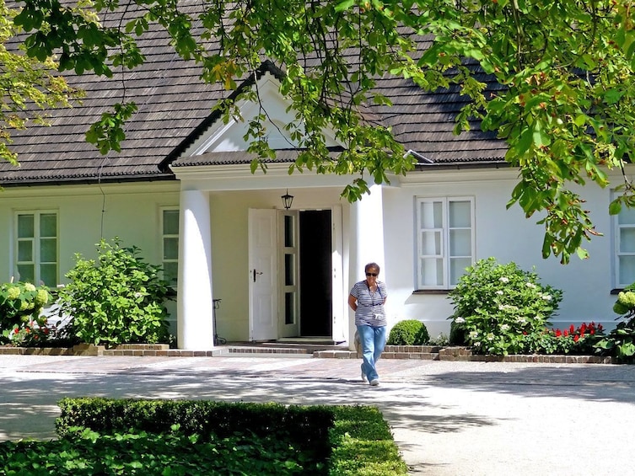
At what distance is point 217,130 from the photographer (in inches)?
803

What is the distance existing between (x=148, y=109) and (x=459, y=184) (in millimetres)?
7089

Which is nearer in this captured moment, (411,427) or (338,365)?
(411,427)

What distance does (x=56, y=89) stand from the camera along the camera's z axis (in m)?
19.8

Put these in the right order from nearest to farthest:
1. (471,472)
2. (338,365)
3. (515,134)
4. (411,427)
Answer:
(515,134) → (471,472) → (411,427) → (338,365)

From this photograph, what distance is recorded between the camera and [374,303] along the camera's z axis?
15.3 m

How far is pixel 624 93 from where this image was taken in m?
9.37

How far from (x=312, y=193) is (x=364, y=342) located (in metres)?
7.41

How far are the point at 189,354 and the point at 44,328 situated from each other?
3494 millimetres

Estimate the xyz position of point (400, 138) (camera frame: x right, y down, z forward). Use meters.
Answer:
(1.59, -1.89, 21.29)

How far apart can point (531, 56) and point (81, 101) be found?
16.2 m

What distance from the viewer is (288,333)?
22.9m

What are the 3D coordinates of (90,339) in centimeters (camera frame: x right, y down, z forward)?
(-425, 190, 2113)

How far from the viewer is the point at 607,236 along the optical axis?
19800 millimetres

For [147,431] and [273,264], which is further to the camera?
[273,264]

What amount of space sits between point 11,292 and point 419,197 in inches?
315

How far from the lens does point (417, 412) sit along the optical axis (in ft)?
40.5

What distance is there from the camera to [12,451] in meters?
8.01

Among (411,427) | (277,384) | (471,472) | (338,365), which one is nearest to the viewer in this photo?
(471,472)

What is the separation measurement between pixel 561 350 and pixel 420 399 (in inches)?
226

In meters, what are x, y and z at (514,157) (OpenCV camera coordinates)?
(1.20, -0.49, 6.79)

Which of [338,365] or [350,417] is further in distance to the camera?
[338,365]

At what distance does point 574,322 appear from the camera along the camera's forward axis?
19.8 metres
